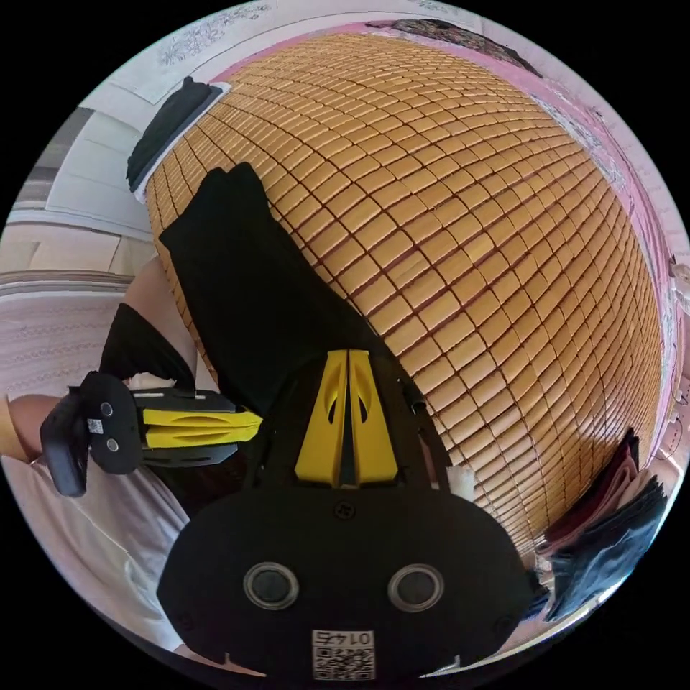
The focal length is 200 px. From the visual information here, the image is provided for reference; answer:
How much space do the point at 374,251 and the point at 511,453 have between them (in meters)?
0.256

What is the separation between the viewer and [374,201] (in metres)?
0.157

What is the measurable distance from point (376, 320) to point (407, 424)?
0.115m

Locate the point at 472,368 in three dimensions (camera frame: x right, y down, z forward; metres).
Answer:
(0.117, 0.015, 0.164)

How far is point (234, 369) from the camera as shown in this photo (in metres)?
0.200

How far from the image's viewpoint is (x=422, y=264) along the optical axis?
0.160 metres

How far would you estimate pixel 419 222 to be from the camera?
0.507ft

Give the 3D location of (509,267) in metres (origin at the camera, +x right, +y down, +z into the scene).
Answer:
(0.160, -0.083, 0.148)

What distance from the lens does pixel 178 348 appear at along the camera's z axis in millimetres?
269

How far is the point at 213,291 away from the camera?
195 mm

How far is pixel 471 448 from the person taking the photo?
17.1 centimetres

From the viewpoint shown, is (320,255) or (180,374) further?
(180,374)

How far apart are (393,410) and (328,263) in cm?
14.5

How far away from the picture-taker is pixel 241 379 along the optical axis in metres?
0.200

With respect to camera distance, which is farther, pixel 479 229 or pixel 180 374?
pixel 180 374

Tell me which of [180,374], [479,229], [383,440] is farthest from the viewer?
[180,374]

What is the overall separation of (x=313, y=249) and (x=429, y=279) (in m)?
0.109

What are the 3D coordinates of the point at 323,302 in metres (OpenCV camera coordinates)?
(-0.020, -0.044, 0.175)

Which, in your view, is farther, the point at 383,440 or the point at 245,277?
the point at 245,277

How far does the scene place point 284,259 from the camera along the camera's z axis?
0.176m

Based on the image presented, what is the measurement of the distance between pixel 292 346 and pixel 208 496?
0.359 metres

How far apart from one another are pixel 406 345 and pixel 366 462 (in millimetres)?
127

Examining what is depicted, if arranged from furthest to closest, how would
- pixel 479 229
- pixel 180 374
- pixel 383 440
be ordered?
pixel 180 374, pixel 479 229, pixel 383 440
